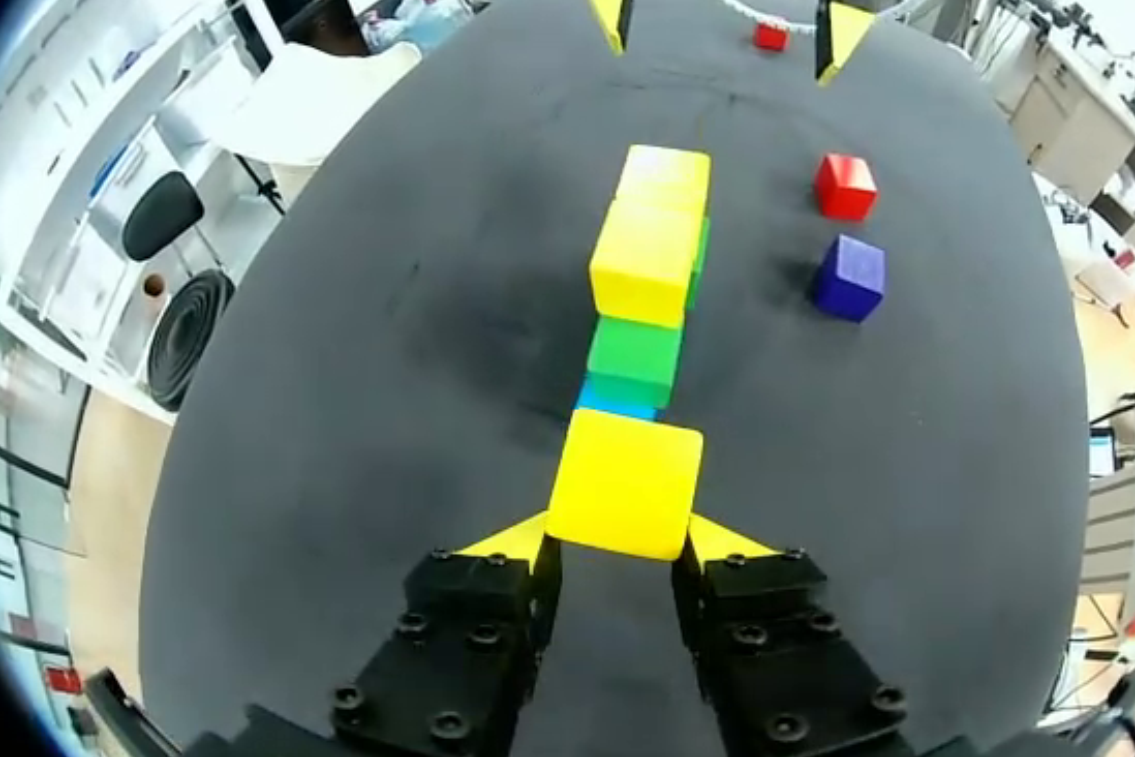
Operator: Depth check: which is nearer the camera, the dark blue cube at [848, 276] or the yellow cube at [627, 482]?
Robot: the yellow cube
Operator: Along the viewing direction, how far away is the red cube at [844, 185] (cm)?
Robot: about 22.6 cm
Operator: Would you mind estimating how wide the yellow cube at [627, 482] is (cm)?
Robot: about 3.1 cm
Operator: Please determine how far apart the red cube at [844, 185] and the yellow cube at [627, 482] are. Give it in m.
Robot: about 0.231 m
